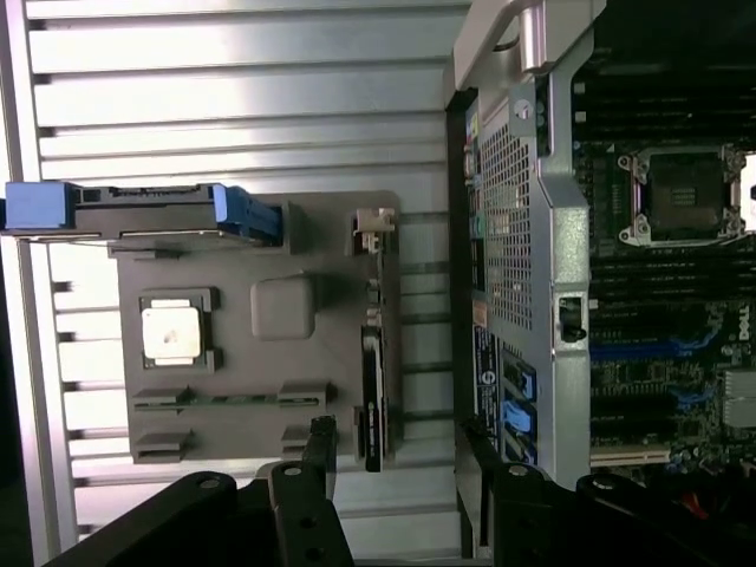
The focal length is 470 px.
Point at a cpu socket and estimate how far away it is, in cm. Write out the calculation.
Position in the image: (686, 188)
Edges: (631, 196), (740, 196)
Size in the image = 740 − 631 = 109 px
True size ≈ 8.2 cm
Distance = focal length × true size / size in the image = 470 × 8.2 / 109 = 35.4 cm
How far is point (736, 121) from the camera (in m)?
0.346
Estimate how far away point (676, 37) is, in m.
0.282
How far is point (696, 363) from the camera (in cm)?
36.1
